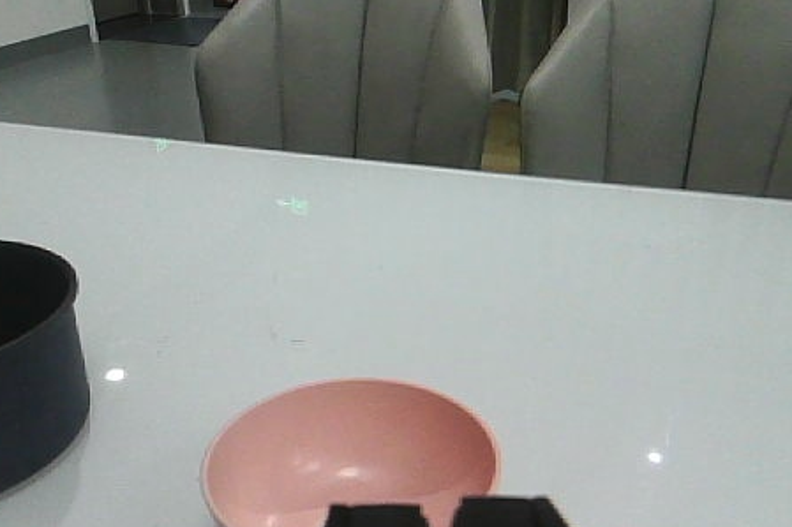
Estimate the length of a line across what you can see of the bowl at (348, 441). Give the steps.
Actual size ≈ 13.3 cm
Edges: (212, 512), (489, 432)
Size in pixels = sqrt((489 - 212)^2 + (512 - 432)^2) = 288 px
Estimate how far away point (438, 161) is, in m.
1.282
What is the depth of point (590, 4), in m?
1.198
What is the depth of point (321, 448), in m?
0.435
